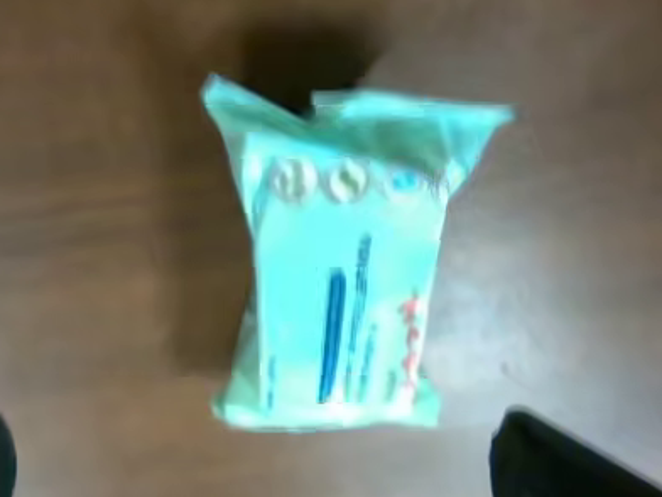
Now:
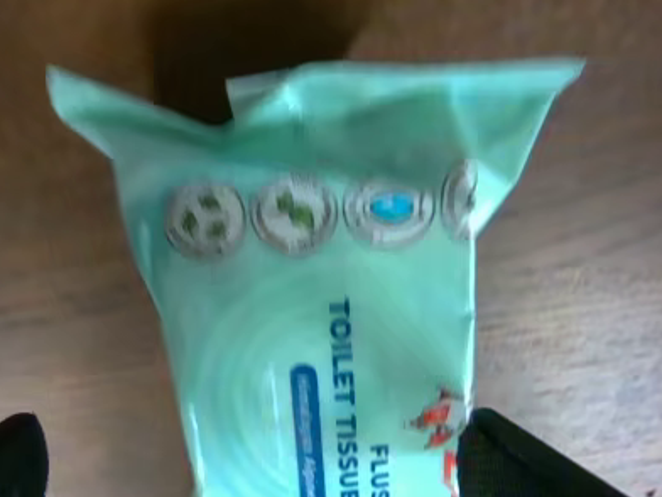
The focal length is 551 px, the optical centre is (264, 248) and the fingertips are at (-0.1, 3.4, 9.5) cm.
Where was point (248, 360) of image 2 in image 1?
[306, 266]
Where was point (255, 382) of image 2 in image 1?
[308, 280]
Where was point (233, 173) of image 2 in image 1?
[312, 152]
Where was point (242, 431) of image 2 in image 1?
[295, 310]
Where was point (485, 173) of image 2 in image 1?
[456, 167]
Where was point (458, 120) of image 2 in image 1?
[444, 135]
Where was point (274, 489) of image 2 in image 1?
[308, 346]
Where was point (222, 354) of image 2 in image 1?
[290, 261]
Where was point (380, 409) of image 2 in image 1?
[378, 301]
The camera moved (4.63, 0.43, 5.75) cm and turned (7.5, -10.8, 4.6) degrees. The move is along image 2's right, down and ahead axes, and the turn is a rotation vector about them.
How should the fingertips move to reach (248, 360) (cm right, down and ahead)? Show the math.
Match in image 1: (306, 266)
Lens distortion: small
Corrected for the turn = (306, 266) rotated by (-7.5, 10.8, -4.6) degrees = (419, 333)
Shift in x = 419 - 248 = 171 px
Pixels from centre = 419 - 264 = 155 px
Depth = (focal length × move right - pixels from centre × move ahead) / shift = (551 × 4.63 - 155 × 5.75) / 171 = (2551.13 - 891.25) / 171 = 1659.88 / 171 = 9.7 cm
Right of the camera = (x - centre x) × depth / focal length = (248 - 264) × 9.7 / 551 = -0.3 cm
Down from the camera = (y - centre y) × depth / focal length = (360 - 248) × 9.7 / 551 = 2.0 cm
Offset = (right, down, depth) - fingertips = (-0.3, 2.0, 9.7) - (-0.1, 3.4, 9.5) = (-0.2, -1.4, 0.2) cm
Is that point where the fingertips would close? maybe
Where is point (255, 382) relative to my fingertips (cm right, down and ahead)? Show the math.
Match in image 1: (308, 280)
Lens distortion: small
Corrected for the turn = (308, 280) rotated by (-7.5, 10.8, -4.6) degrees = (423, 348)
Shift in x = 423 - 255 = 168 px
Pixels from centre = 423 - 264 = 159 px
Depth = (focal length × move right - pixels from centre × move ahead) / shift = (551 × 4.63 - 159 × 5.75) / 168 = (2551.13 - 914.25) / 168 = 1636.88 / 168 = 9.7 cm
Right of the camera = (x - centre x) × depth / focal length = (255 - 264) × 9.7 / 551 = -0.2 cm
Down from the camera = (y - centre y) × depth / focal length = (382 - 248) × 9.7 / 551 = 2.4 cm
Offset = (right, down, depth) - fingertips = (-0.2, 2.4, 9.7) - (-0.1, 3.4, 9.5) = (-0.1, -1.0, 0.2) cm
Is that point where the fingertips would close? maybe
